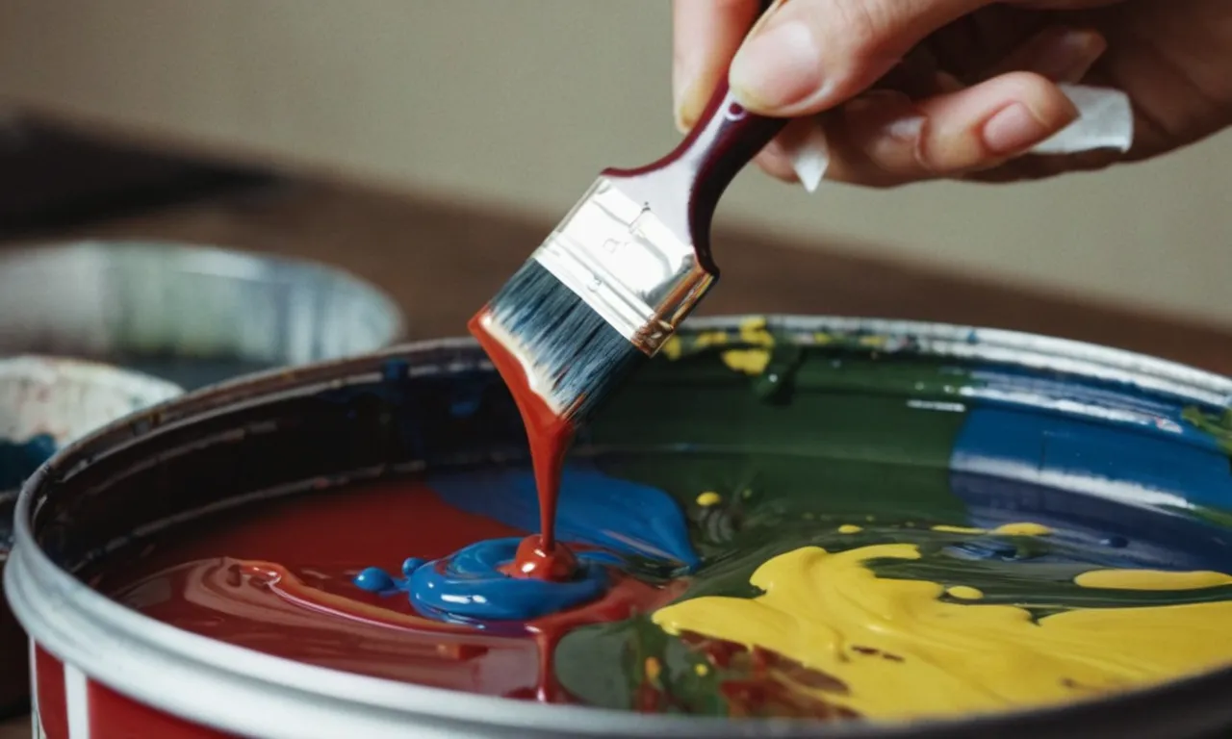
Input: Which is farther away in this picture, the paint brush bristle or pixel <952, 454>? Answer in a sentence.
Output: The farther one is pixel <952, 454>.
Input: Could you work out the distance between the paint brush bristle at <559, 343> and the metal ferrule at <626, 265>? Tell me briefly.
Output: Roughly 2.5 cm in a straight line.
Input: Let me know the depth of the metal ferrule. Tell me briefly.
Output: Estimated at 56.1 cm.
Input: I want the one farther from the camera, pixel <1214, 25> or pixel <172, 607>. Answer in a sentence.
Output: Pixel <1214, 25> is deeper.
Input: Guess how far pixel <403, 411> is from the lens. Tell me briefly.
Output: Depth: 63.4 cm.
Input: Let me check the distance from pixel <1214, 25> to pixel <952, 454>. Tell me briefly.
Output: Approximately 17.6 cm.
